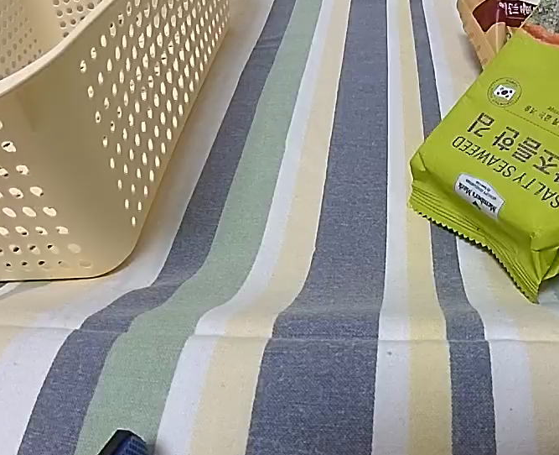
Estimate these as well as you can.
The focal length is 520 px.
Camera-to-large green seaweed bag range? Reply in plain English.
The z-distance from the camera to the large green seaweed bag is 6 in.

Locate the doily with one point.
No doily in view, so I can't say.

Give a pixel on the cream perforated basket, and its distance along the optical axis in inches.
x=24, y=96, 5 in

